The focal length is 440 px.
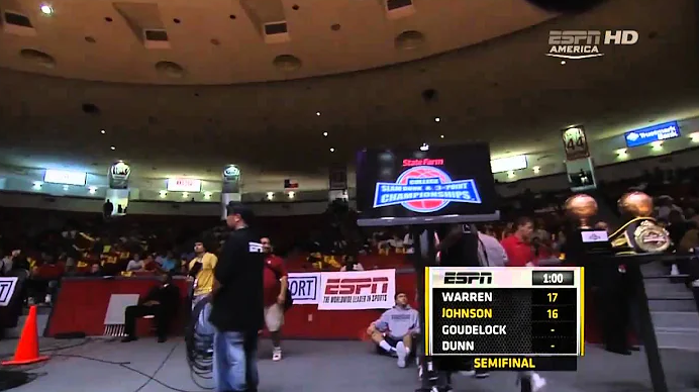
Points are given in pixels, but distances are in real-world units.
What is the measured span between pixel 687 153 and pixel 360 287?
4548 mm

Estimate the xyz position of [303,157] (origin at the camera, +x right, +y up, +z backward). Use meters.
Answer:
(-2.22, 1.88, -21.31)

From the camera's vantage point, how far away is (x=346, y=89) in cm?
1381

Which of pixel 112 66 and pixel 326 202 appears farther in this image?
pixel 326 202

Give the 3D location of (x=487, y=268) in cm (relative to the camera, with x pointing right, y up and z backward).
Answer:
(67, -35, -215)

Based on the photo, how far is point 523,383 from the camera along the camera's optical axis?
3.12 meters

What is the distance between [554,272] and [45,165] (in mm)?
26089

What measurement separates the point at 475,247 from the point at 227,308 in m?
1.84

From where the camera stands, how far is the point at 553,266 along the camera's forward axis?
2.13 metres

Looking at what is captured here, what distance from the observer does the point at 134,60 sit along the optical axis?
1181 cm

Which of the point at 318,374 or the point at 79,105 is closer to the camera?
the point at 318,374

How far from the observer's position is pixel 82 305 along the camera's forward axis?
754 centimetres

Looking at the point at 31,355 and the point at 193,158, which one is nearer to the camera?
the point at 31,355

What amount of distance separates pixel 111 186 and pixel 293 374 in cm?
2176

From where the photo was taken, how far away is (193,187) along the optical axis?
26.5m

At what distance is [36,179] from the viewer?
2268cm

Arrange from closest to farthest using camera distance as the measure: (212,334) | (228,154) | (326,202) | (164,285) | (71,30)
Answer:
(212,334) < (164,285) < (71,30) < (228,154) < (326,202)

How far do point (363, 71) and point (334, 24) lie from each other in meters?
3.41

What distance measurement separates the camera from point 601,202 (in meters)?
3.06

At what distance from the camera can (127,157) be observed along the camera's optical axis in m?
21.0

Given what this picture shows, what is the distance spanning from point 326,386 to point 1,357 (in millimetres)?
4524

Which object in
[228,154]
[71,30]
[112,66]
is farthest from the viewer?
[228,154]

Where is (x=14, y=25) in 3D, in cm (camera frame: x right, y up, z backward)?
(-663, 337, -869)
